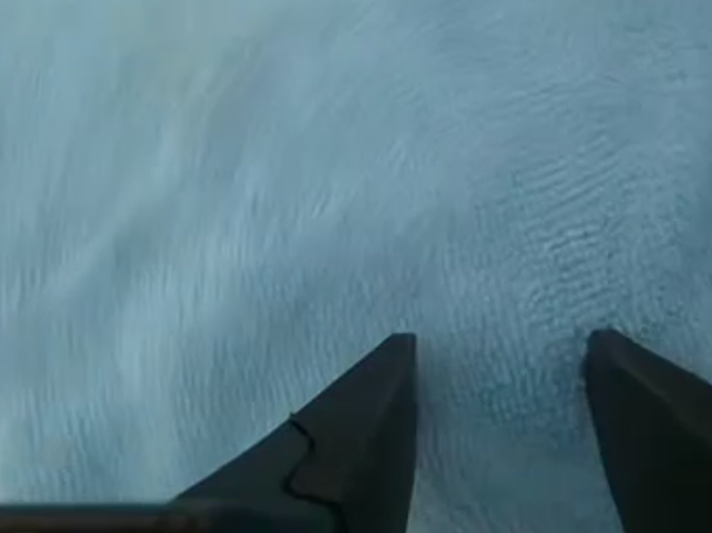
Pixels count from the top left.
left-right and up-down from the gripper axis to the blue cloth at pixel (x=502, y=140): 0.001 m left, then 0.033 m up
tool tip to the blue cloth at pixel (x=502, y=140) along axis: 0.019 m
